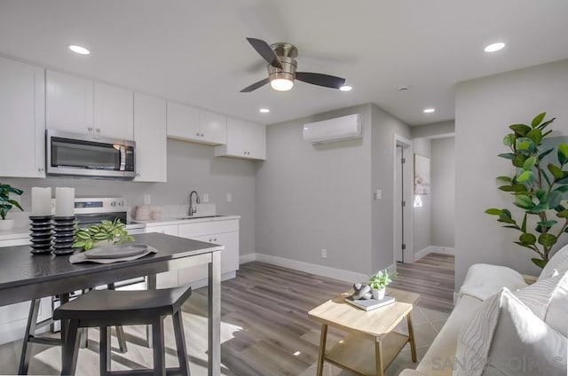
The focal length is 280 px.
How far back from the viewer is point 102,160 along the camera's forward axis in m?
2.97

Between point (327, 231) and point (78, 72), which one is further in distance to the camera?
point (327, 231)

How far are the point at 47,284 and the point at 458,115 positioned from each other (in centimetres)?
353

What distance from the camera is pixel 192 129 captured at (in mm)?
3824

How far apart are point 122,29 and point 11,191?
171 cm

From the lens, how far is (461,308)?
1878mm

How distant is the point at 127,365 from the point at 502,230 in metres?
3.38

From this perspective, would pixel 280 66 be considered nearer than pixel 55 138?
Yes

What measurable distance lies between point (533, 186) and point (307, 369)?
8.02 ft

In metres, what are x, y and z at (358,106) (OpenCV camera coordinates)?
(1.00, -1.08, 3.76)

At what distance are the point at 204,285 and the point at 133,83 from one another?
2.53 m

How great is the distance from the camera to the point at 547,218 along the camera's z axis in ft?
8.23

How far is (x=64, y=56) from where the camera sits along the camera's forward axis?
95.4 inches

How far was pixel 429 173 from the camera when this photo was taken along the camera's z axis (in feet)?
18.5

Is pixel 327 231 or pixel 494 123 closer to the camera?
pixel 494 123

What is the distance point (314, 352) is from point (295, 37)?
7.83 feet

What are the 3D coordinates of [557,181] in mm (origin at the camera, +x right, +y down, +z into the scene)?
(2190, -53, 2266)

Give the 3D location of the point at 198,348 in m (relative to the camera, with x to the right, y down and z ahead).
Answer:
(-0.67, 1.25, 2.21)

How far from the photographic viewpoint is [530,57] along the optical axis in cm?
242

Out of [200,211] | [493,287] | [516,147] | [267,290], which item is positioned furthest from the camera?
[200,211]

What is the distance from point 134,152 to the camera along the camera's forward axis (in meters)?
3.21

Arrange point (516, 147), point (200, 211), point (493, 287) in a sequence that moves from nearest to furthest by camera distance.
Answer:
point (493, 287) < point (516, 147) < point (200, 211)

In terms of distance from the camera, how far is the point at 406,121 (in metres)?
4.60
